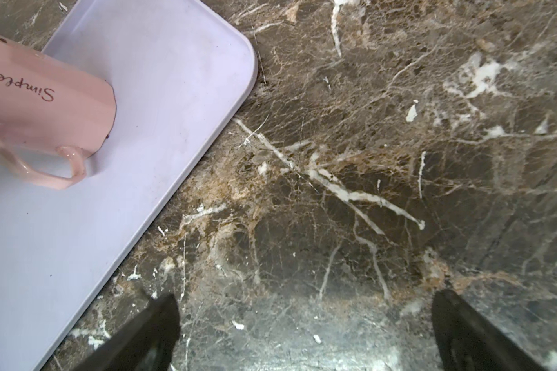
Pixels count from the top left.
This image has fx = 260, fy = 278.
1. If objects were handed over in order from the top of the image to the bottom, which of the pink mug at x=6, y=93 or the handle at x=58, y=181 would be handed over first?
The pink mug.
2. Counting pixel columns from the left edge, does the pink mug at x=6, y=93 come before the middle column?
Yes.
